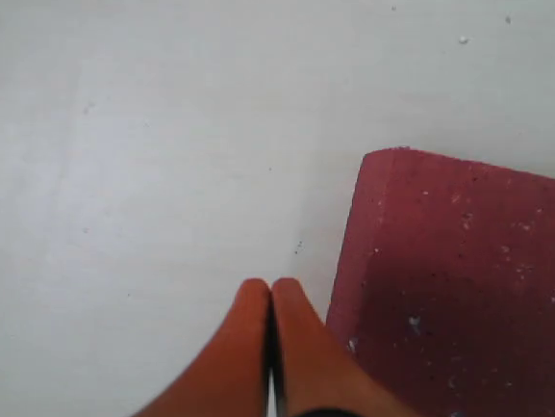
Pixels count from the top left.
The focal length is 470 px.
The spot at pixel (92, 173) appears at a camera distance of 9in.
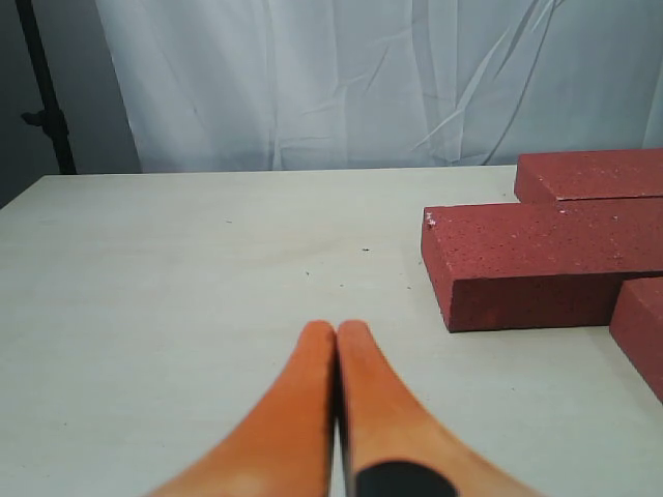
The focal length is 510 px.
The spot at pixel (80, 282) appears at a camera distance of 19in.
